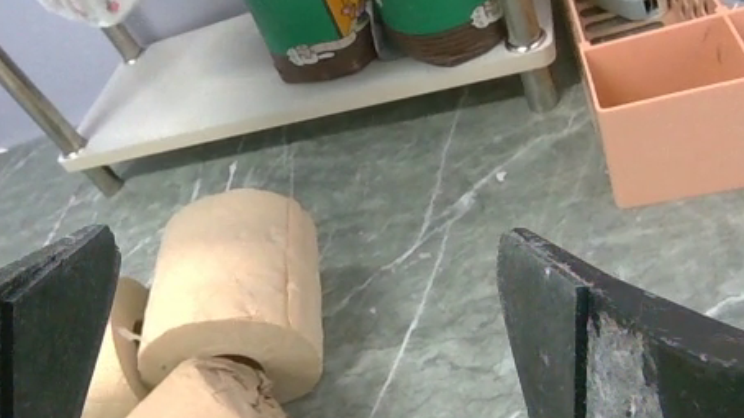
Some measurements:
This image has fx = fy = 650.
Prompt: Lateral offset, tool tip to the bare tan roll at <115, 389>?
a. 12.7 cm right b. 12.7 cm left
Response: b

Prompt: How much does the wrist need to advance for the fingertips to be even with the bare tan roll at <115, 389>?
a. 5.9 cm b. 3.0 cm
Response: a

